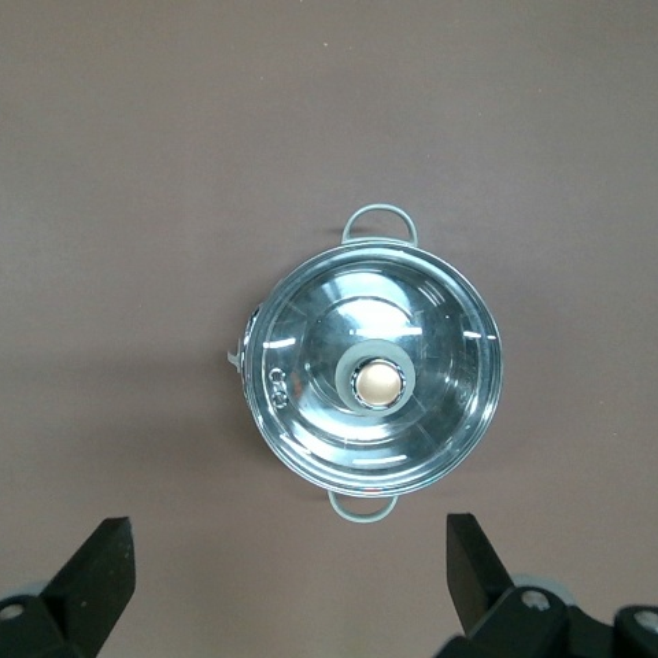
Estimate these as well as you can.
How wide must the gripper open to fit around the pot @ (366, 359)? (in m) 0.241 m.
